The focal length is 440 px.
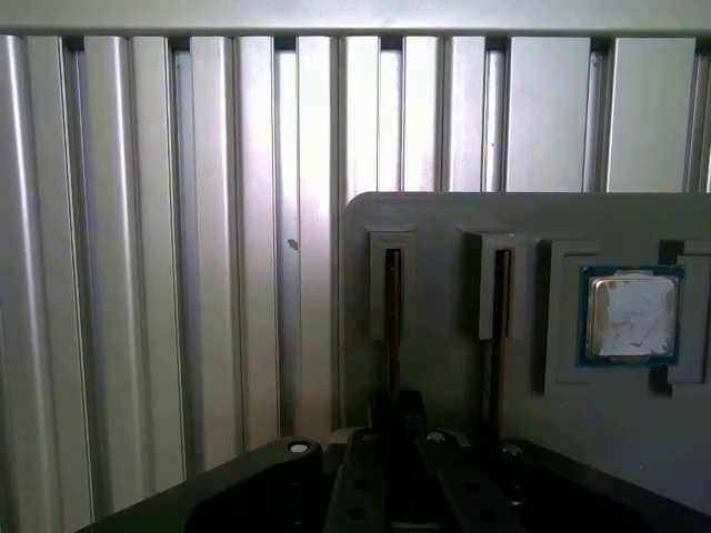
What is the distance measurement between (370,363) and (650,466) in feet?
0.393

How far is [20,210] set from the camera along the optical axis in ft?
0.554

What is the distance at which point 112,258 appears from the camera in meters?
0.171

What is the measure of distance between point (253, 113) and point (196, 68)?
0.089 feet

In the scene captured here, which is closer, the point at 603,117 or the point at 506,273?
the point at 506,273

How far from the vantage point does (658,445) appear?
6.78 inches

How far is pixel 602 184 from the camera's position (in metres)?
0.168

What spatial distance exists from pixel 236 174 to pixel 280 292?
0.049 metres

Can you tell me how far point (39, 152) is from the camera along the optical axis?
0.547 ft

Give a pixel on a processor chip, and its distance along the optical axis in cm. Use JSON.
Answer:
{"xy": [631, 313], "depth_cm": 15.4}

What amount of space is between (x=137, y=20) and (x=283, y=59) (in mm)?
55

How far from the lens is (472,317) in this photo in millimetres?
162

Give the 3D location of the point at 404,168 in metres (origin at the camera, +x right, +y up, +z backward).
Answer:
(0.019, 0.039, -0.168)

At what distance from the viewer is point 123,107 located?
0.542ft

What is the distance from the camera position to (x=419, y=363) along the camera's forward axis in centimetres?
16.8

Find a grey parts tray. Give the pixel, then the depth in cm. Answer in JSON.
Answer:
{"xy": [444, 217], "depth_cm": 16.0}

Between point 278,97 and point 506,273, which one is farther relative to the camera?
point 278,97

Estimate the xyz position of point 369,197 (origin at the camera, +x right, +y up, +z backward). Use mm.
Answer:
(5, 27, -161)
